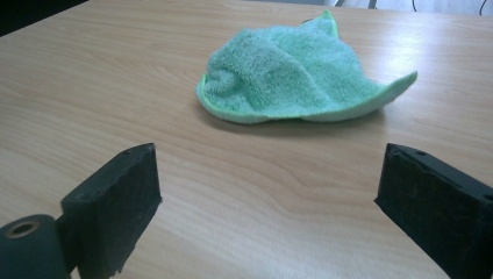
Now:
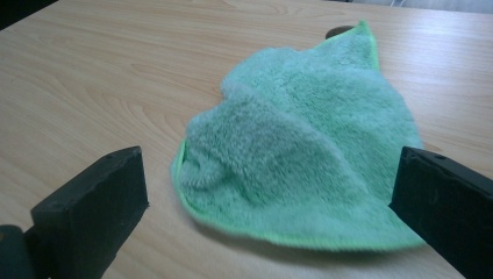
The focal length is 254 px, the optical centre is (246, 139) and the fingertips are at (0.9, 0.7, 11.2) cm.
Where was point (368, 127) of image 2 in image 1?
[328, 61]
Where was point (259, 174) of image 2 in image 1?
[259, 82]
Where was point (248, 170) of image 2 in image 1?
[252, 77]
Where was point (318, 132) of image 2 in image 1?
[296, 60]
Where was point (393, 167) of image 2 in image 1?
[344, 80]
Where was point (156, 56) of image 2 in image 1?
[171, 38]
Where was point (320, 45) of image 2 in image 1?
[297, 26]
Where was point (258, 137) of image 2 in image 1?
[258, 58]
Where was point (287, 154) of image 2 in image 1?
[276, 70]
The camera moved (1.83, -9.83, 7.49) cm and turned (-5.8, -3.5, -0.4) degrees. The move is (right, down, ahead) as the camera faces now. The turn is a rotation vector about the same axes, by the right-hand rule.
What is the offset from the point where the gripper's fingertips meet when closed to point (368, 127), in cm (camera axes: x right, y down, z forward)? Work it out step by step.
In image 1: (328, 61)
Lens distortion: small
Without the rotation = (328, 61) rotated by (5.8, 3.5, 0.4) degrees = (350, 30)
Parallax in y = 30 - 127 = -97 px
Pixels from centre = 30 - 139 = -109 px
Depth = (focal length * move down - pixels from centre * move ahead) / parallax = (254 * (-9.83) - (-109) * 7.49) / (-97) = (-2496.82 - (-816.41)) / (-97) = -1680.41 / (-97) = 17.3 cm
Right of the camera = (x - centre x) * depth / focal length = (368 - 246) * 17.3 / 254 = 8.3 cm
Down from the camera = (y - centre y) * depth / focal length = (127 - 139) * 17.3 / 254 = -0.8 cm
Offset = (right, down, depth) - fingertips = (8.3, -0.8, 17.3) - (0.9, 0.7, 11.2) = (7.4, -1.5, 6.1) cm
Between the fingers? no
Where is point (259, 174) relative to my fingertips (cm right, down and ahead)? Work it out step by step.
In image 1: (259, 82)
Lens distortion: small
Without the rotation = (259, 82) rotated by (5.8, 3.5, 0.4) degrees = (276, 54)
Parallax in y = 54 - 174 = -120 px
Pixels from centre = 54 - 139 = -85 px
Depth = (focal length * move down - pixels from centre * move ahead) / parallax = (254 * (-9.83) - (-85) * 7.49) / (-120) = (-2496.82 - (-636.65)) / (-120) = -1860.17 / (-120) = 15.5 cm
Right of the camera = (x - centre x) * depth / focal length = (259 - 246) * 15.5 / 254 = 0.8 cm
Down from the camera = (y - centre y) * depth / focal length = (174 - 139) * 15.5 / 254 = 2.1 cm
Offset = (right, down, depth) - fingertips = (0.8, 2.1, 15.5) - (0.9, 0.7, 11.2) = (-0.1, 1.4, 4.3) cm
Between the fingers? no
